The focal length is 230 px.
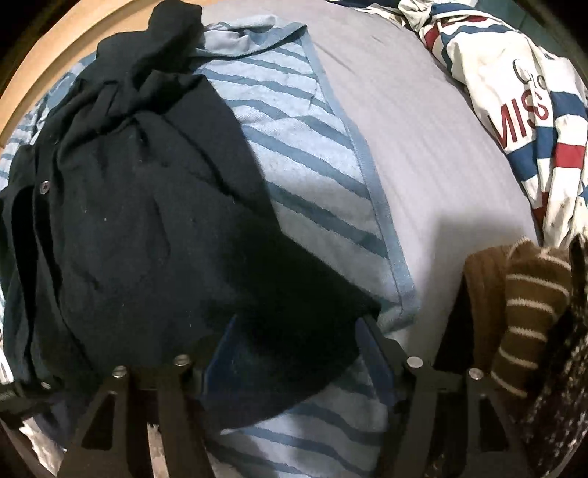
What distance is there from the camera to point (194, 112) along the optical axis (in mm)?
238

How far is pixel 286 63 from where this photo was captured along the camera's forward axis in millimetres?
275

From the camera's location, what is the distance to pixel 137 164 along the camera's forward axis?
0.208 m

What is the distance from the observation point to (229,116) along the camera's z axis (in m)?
0.243

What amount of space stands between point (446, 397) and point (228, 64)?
0.451 metres

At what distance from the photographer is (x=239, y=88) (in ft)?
0.864

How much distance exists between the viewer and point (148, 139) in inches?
8.69

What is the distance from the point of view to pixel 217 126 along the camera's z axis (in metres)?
0.236

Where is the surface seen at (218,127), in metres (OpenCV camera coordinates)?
(-0.091, -0.150, 0.236)

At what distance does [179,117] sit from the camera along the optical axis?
235mm

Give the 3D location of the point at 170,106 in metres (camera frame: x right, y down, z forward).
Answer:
(-0.176, -0.205, 0.240)

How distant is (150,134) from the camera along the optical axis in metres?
0.220

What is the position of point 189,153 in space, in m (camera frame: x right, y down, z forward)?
(-0.116, -0.108, 0.217)
